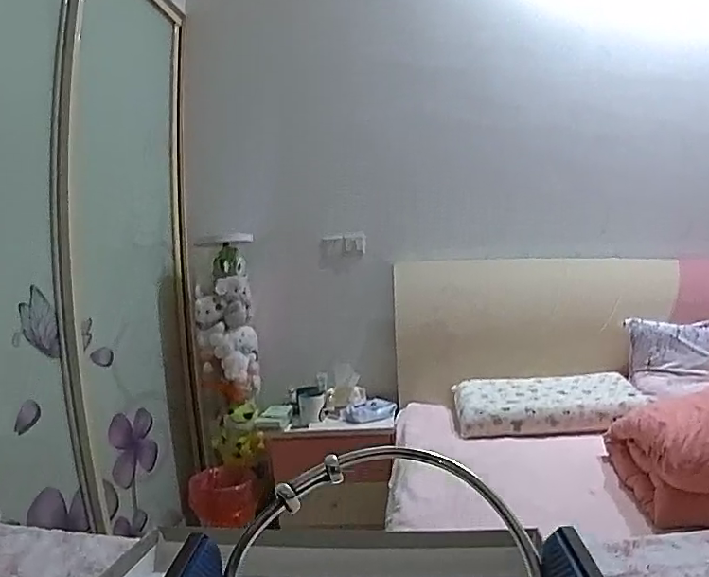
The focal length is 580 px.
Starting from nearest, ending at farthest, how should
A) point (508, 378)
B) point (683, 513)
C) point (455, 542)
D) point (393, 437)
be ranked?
point (455, 542) < point (683, 513) < point (393, 437) < point (508, 378)

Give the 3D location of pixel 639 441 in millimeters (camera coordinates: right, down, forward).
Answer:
(682, 348, 1245)

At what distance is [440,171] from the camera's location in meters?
2.31

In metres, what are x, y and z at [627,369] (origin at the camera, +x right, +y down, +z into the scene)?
(1.074, 0.293, 2.115)

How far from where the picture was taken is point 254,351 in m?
2.25

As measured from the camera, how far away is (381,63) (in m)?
2.34

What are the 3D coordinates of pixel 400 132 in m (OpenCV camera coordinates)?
(0.182, -0.643, 2.332)

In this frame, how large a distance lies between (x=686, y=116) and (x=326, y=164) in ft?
5.16

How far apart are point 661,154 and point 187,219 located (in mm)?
2020

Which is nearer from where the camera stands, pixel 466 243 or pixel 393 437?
pixel 393 437

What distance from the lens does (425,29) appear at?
232.3 cm

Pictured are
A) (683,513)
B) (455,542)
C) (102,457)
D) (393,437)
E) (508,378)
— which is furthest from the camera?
(508,378)

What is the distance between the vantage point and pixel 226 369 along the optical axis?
217.3cm

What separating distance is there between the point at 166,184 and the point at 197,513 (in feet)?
4.27

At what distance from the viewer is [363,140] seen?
7.710ft

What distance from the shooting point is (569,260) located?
2193mm

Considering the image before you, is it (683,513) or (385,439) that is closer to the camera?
(683,513)

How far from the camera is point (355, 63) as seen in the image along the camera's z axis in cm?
235.7

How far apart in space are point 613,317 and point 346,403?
1.10m

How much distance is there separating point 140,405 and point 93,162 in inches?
33.84

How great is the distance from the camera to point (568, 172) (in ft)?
7.37

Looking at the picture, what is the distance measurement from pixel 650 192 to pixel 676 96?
0.49m
